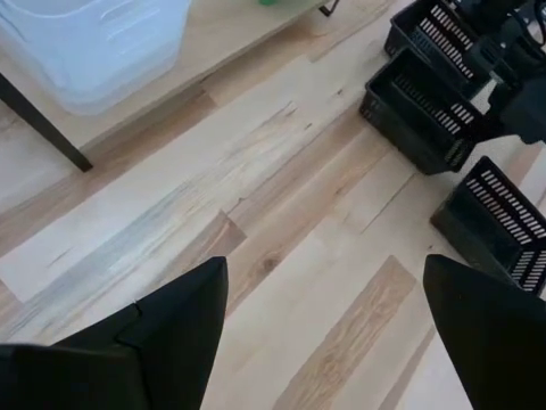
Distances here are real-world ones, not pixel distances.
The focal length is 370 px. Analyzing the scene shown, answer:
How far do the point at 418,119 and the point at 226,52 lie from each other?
0.282 meters

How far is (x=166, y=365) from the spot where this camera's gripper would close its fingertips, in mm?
54

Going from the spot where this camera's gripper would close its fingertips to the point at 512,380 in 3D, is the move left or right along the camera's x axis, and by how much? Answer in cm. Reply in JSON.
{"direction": "right", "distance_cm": 3.0}

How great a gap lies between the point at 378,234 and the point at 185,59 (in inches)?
11.47

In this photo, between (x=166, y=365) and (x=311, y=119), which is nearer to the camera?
(x=166, y=365)

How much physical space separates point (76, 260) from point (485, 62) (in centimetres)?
46.2

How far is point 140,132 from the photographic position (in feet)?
1.300

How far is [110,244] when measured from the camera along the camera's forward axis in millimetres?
353

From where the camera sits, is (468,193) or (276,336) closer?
(276,336)

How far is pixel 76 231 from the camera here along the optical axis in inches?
13.71

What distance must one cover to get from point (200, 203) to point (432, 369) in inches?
12.51

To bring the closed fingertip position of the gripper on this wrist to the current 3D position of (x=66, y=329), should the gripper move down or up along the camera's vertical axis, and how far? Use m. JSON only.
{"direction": "down", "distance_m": 0.086}

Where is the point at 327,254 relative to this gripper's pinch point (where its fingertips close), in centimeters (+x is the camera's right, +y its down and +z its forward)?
(4.5, 3.5, 30.4)

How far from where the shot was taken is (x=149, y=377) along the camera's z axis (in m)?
0.063

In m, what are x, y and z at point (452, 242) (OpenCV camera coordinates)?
(0.230, 0.047, 0.459)

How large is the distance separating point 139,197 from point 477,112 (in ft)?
1.401

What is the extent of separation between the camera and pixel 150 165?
388mm

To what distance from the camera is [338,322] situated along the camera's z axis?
1.281ft

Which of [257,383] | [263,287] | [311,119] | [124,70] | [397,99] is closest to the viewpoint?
[124,70]

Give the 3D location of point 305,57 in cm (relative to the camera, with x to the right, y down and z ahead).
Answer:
(4.4, -19.9, 49.6)

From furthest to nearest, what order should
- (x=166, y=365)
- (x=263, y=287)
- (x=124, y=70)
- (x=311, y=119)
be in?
(x=311, y=119) > (x=263, y=287) > (x=124, y=70) > (x=166, y=365)

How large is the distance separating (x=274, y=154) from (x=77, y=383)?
39.8cm

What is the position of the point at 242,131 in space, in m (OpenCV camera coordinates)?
(-0.034, -0.085, 0.432)

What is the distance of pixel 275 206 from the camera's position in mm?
414

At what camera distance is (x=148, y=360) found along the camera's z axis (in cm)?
6.2

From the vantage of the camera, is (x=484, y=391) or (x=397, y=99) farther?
(x=397, y=99)

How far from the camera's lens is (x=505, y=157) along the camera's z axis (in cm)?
55.3
